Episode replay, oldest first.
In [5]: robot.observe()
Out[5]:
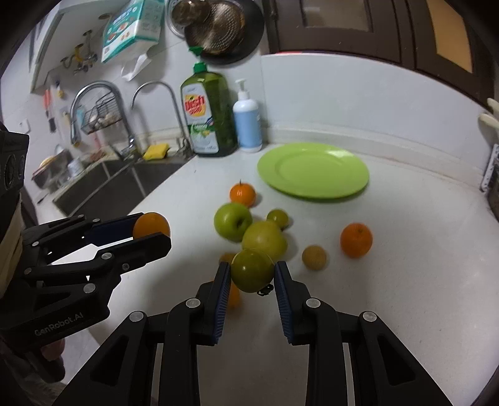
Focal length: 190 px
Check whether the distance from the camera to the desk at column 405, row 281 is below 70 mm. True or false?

False.

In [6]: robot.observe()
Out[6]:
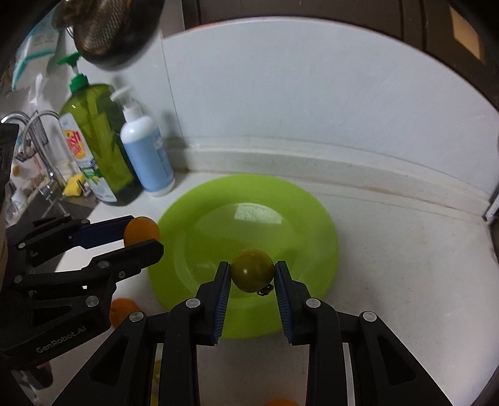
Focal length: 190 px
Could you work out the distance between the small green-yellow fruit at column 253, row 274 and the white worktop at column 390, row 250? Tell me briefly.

203 mm

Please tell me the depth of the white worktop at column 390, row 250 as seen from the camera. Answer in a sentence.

That's 203 mm.

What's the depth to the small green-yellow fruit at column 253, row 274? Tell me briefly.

Estimated at 111 mm.

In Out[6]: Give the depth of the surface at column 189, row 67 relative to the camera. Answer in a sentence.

It's roughly 211 mm from the lens.

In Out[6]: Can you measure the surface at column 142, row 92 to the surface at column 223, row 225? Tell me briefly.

approx 276 mm

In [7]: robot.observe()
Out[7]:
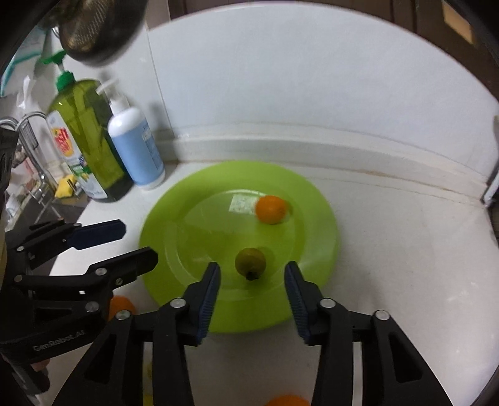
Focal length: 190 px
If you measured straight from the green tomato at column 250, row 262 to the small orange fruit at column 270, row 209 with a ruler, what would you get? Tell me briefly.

approx 64 mm

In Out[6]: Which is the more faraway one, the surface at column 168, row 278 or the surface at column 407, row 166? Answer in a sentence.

That's the surface at column 407, row 166.

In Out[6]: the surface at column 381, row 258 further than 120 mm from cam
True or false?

True.

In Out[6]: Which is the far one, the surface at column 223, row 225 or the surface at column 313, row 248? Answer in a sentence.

The surface at column 223, row 225, it's more distant.

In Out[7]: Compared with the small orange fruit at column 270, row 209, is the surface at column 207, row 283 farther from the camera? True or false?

False.

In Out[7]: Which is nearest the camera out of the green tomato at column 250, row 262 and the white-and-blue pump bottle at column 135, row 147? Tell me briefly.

Should be the green tomato.

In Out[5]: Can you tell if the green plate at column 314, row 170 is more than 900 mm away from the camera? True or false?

False.

